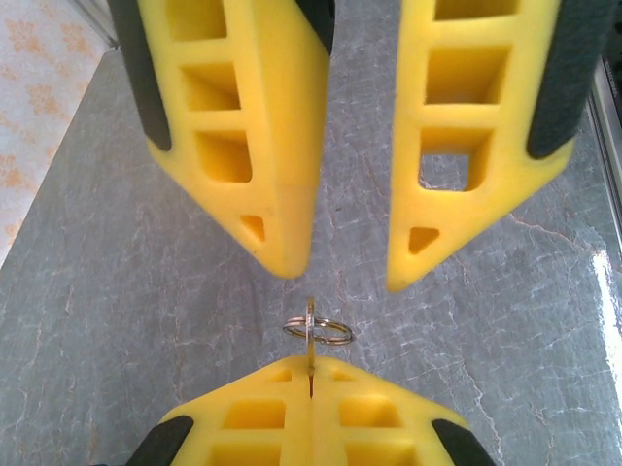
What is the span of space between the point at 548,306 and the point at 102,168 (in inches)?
22.12

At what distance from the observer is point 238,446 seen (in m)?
0.06

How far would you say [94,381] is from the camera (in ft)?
1.28

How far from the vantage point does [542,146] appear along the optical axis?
5.6 centimetres

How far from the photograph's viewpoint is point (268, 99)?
67mm

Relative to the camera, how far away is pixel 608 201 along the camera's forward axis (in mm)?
306

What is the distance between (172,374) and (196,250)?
130 millimetres

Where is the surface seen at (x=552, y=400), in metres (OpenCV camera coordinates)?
(0.171, 0.116, 0.263)

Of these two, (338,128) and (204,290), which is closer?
(204,290)

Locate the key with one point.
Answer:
[311, 336]

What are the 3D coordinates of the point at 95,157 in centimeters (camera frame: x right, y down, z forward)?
(-31.1, -11.3, 56.1)

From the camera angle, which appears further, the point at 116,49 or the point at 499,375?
the point at 116,49

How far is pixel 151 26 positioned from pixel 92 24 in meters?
0.82

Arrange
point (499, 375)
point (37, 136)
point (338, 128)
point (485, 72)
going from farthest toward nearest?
point (37, 136) > point (338, 128) > point (499, 375) > point (485, 72)

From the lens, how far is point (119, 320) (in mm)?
415

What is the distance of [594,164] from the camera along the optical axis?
0.32 m

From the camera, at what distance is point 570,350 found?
0.27 m

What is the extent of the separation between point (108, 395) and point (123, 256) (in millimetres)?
156
